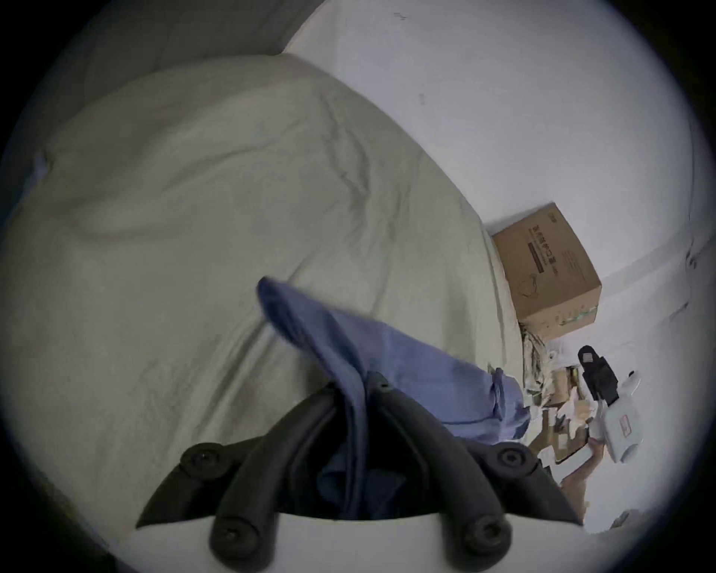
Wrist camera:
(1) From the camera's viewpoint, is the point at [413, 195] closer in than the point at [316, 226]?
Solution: nope
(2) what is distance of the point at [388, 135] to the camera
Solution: It's roughly 54.9 cm from the lens.
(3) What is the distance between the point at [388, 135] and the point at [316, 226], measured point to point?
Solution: About 54.3 cm.
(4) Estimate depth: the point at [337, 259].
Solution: That's 22.3 cm.
